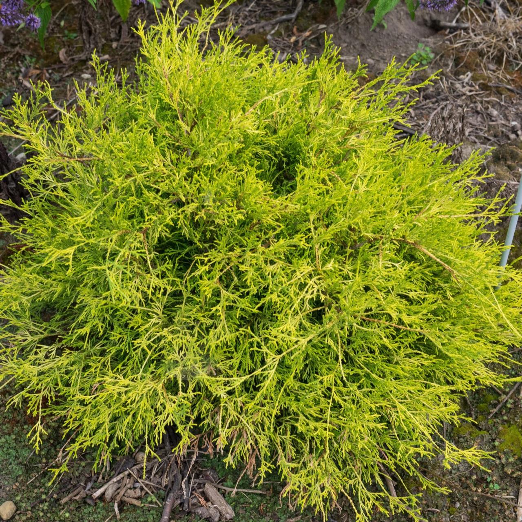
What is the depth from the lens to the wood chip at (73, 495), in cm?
245.7
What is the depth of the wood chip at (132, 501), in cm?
246.1
